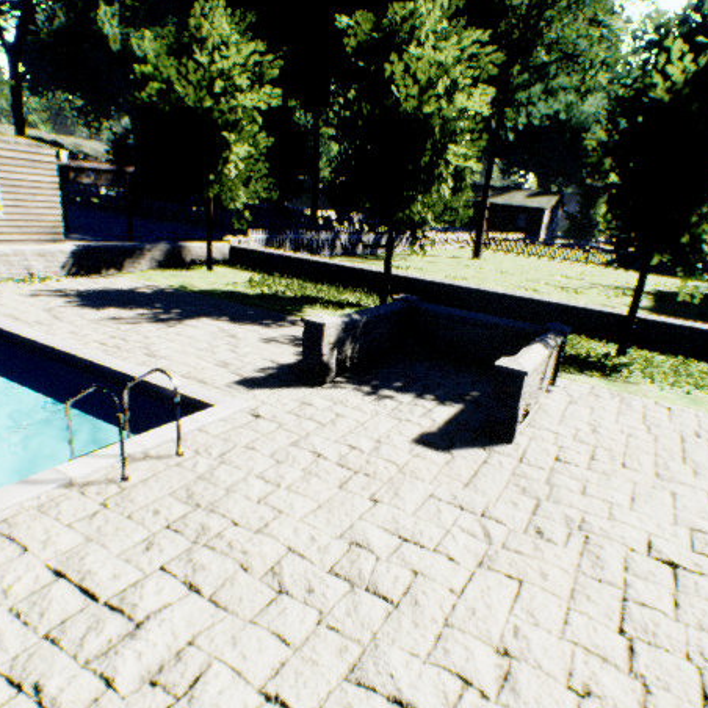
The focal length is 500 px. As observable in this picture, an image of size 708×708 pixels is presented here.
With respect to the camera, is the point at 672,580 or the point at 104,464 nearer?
the point at 672,580

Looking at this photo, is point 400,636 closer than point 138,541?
Yes

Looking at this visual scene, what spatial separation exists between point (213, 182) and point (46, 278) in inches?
225

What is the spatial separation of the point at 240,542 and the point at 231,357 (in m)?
5.20

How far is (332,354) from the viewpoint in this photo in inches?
323

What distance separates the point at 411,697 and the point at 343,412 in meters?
4.42

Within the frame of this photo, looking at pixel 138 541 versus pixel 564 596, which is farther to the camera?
pixel 138 541

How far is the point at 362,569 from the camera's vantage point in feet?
13.4

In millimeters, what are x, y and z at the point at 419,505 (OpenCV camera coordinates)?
(679, 1567, 5061)

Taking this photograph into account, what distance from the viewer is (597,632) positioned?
11.8 ft

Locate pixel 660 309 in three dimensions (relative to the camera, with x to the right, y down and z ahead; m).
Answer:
(12.66, -1.81, 20.18)

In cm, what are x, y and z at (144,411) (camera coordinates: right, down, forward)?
(-323, 91, 792)

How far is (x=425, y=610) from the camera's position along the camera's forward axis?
3.70 m

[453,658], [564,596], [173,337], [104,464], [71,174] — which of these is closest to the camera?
[453,658]

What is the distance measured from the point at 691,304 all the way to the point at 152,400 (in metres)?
24.1

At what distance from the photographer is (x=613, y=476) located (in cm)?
597

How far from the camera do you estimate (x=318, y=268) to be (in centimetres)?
1806

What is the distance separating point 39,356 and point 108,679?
24.9 ft

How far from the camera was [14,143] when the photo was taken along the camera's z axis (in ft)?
61.1

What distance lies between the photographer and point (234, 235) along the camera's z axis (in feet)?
108

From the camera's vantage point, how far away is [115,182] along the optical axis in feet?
231

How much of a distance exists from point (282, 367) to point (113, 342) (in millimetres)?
3191

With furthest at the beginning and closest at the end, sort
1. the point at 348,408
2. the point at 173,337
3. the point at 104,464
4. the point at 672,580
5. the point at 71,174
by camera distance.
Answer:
the point at 71,174, the point at 173,337, the point at 348,408, the point at 104,464, the point at 672,580
